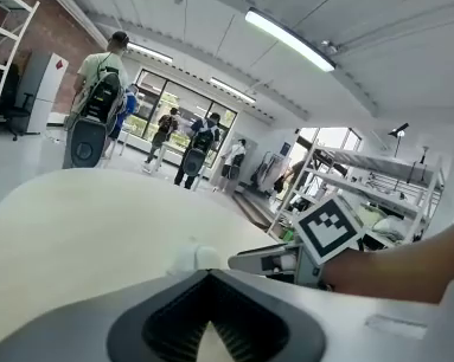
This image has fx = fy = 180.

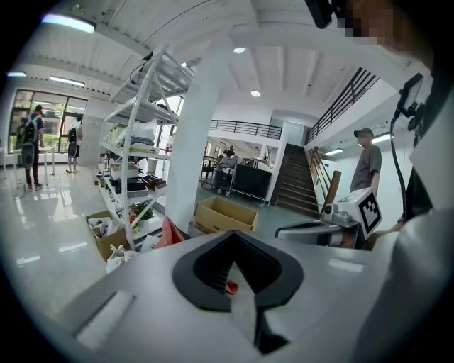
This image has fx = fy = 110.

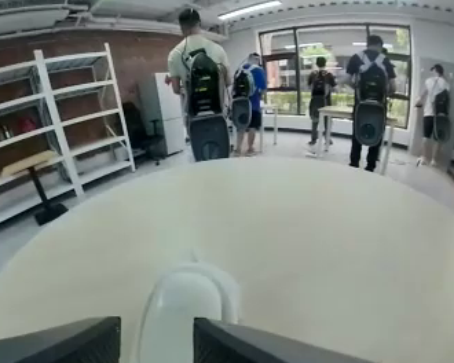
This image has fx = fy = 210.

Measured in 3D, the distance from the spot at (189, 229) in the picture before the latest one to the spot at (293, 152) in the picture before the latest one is 5.52 meters.
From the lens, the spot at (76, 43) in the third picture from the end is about 2.54 meters away.
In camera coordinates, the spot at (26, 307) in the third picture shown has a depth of 0.16 meters.
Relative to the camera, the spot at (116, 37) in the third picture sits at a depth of 3.00 meters.
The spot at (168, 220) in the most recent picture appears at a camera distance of 0.39 meters.
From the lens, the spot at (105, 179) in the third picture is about 2.73 meters away.
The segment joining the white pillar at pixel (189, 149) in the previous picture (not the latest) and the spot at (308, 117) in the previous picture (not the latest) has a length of 7.67 meters.
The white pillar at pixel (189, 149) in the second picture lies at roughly 0.92 meters from the camera.
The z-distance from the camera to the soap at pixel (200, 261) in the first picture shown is 0.31 meters.
